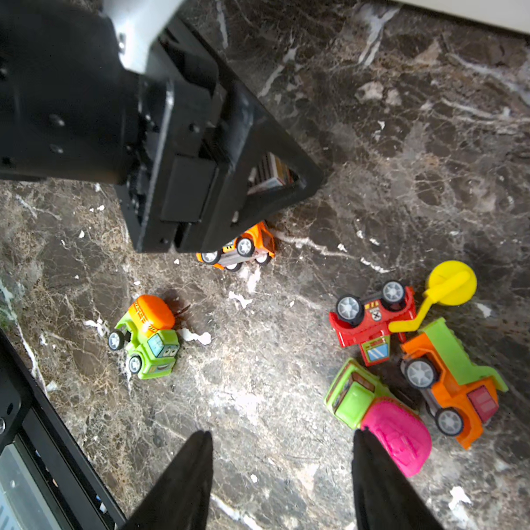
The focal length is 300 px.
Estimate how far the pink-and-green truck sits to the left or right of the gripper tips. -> 46 millimetres right
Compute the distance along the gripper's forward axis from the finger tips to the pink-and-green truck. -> around 35 millimetres
